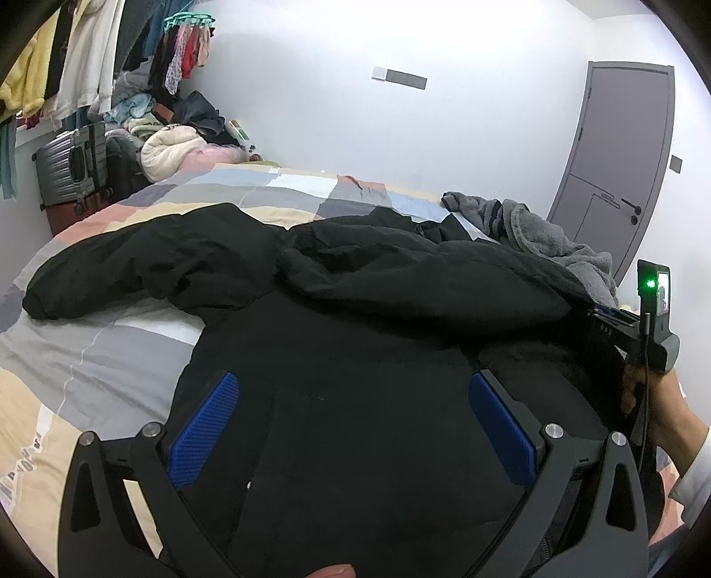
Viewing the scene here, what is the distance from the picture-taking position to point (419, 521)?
12.5cm

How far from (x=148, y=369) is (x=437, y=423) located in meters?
0.277

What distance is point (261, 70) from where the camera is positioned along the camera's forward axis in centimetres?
125.8

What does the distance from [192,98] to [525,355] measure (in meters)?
2.045

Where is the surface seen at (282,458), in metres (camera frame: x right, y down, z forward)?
(-0.048, 0.115, 0.161)

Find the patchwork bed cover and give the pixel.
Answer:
[67,365]

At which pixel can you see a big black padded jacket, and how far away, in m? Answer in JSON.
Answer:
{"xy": [356, 311], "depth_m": 0.290}

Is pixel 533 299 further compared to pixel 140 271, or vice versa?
pixel 533 299

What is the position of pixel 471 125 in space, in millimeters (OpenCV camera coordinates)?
(779, -1099, 1423)

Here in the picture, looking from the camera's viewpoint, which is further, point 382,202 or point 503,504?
point 382,202

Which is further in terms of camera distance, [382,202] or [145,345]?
[382,202]

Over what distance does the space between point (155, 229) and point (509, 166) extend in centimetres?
202.9

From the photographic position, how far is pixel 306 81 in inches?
52.19

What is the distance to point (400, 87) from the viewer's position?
133.1 centimetres

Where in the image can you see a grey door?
[622, 156]

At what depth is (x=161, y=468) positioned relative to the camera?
0.048 meters

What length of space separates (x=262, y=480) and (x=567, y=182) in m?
2.339

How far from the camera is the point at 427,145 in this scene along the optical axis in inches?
60.80

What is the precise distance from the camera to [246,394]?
0.201 m

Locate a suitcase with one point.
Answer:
[71,165]

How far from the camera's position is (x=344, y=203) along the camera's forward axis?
668mm
